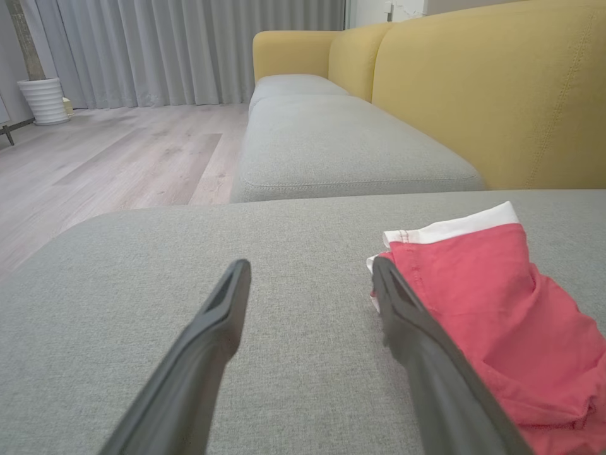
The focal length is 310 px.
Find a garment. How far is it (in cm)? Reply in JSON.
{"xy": [563, 384], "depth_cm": 17.7}
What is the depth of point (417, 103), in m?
1.05
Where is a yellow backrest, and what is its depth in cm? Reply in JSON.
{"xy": [540, 83], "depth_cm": 56.9}
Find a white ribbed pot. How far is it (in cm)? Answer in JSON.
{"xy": [41, 90], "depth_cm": 252.1}
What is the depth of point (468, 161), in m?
0.79
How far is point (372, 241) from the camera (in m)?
0.34
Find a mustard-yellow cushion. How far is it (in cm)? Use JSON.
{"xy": [291, 52], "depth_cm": 251.4}
